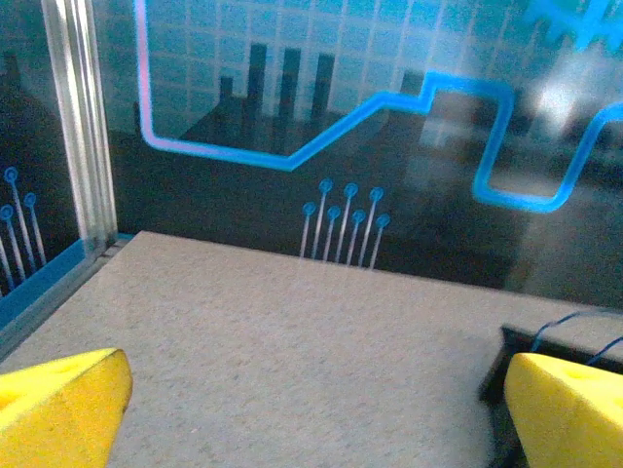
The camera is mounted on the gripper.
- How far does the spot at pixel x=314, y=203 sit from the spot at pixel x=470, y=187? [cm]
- About 22.1 centimeters, straight-line.
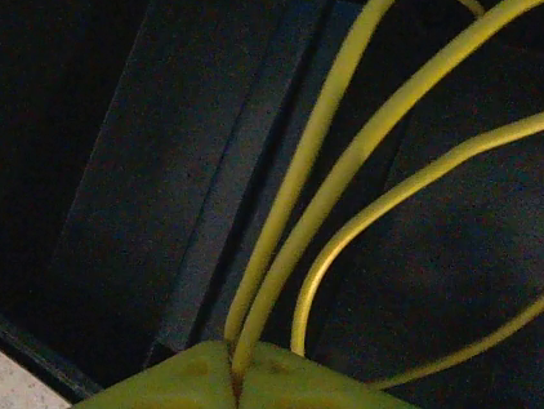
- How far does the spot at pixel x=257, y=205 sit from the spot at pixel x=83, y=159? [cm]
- About 13.6 centimeters, straight-line.
